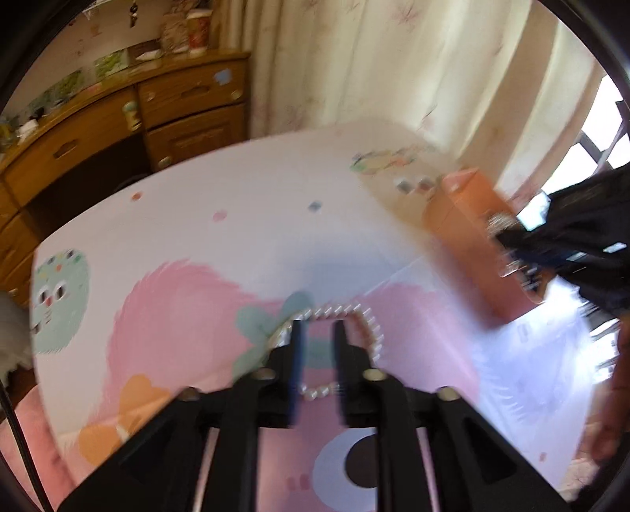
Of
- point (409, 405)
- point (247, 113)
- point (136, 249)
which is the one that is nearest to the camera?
point (409, 405)

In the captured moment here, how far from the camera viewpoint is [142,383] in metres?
0.12

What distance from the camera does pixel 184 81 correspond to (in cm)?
44.4

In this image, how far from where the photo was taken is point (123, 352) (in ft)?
0.42

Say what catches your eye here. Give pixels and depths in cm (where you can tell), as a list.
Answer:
- pearl bracelet (347, 327)
- blurred orange block (473, 244): 19.4 cm

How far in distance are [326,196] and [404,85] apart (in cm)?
34.5

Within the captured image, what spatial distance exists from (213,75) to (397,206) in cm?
65.3

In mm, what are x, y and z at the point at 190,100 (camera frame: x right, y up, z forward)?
(-354, 480, 506)

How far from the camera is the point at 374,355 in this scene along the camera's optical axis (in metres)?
0.16

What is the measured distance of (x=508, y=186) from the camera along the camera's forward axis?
11.98 inches

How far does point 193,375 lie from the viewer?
134mm

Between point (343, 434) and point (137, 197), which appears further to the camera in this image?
point (137, 197)

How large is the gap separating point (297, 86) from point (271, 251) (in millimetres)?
490

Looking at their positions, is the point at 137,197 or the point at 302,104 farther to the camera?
the point at 302,104

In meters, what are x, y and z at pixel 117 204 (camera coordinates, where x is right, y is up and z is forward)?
(-0.218, 0.069, 0.197)

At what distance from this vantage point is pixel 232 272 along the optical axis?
17.9 centimetres

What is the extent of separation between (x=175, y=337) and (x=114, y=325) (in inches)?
2.30

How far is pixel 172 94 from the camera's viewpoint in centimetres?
45.4
